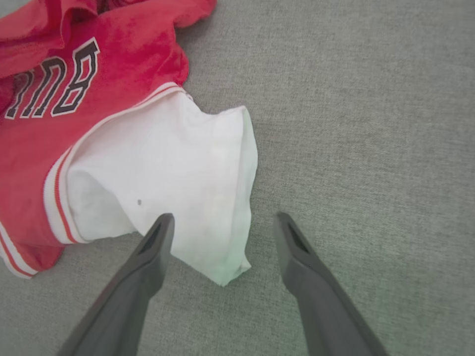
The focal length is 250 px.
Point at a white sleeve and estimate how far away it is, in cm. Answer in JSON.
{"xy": [166, 161], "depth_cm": 13.5}
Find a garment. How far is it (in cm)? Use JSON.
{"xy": [27, 95], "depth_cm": 22.0}
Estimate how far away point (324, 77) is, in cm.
16.5
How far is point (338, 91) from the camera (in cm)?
16.0
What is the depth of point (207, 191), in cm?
12.8
